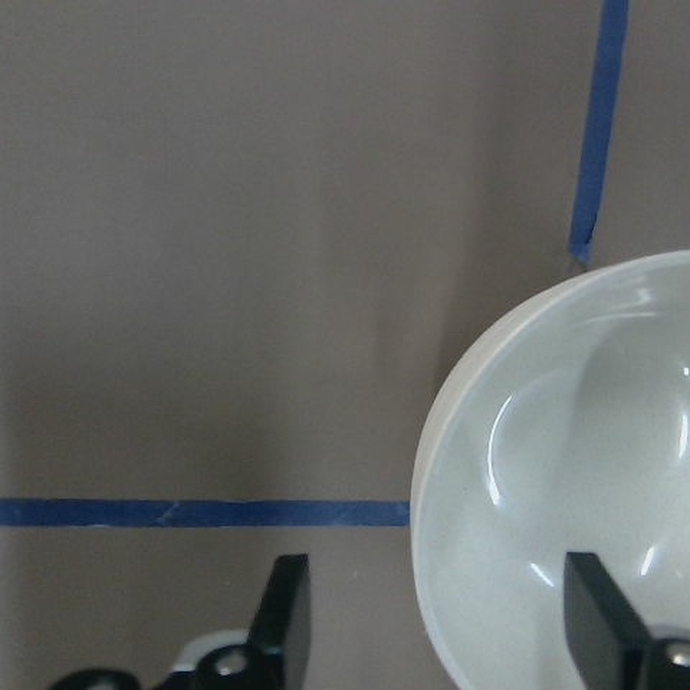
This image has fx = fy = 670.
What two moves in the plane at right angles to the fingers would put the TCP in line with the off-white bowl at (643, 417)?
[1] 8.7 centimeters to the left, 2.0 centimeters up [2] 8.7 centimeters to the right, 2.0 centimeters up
2
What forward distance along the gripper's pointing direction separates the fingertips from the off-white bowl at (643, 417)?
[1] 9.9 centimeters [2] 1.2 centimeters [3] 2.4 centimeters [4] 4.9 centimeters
1
